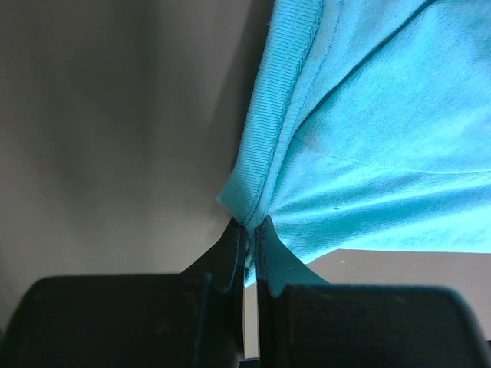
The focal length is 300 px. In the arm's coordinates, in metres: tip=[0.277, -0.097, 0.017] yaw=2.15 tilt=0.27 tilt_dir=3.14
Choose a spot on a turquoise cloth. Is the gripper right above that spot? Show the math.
Turquoise cloth: pixel (365, 152)
Where the gripper would land: (249, 215)
Error right in the image ≈ 0.047 m
Error up in the image ≈ 0.040 m
Image right, in the arm's axes = (cos(yaw), sin(yaw)) = (cos(2.15), sin(2.15)) = (-0.547, 0.837)
Image up, in the arm's axes = (-sin(yaw), cos(yaw)) = (-0.837, -0.547)
Move = error right × image right + error up × image up = 0.047 × (-0.547, 0.837) + 0.040 × (-0.837, -0.547) = (-0.059, 0.017) m
Target = tip + move = (0.277, -0.097) + (-0.059, 0.017) = (0.218, -0.080) m
Distance to move = √((-0.059)² + 0.017²) = 0.061 m
Lined up (within 0.02 m)? 0.061 ≥ 0.02, so no
